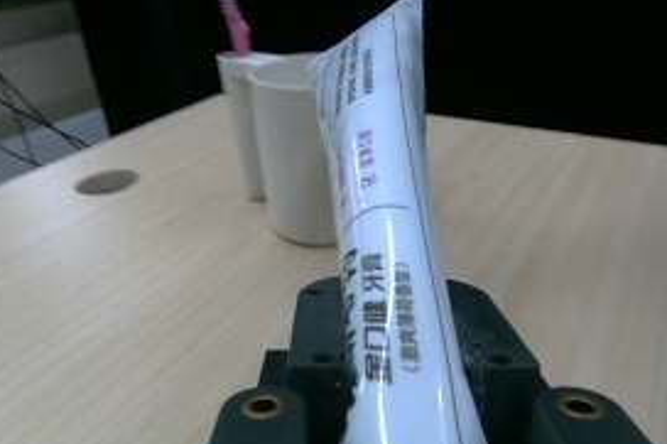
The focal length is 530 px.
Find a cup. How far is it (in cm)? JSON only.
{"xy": [268, 87], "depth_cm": 27.0}
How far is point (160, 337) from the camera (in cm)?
26.4
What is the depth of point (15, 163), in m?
1.508
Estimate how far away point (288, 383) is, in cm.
7.9
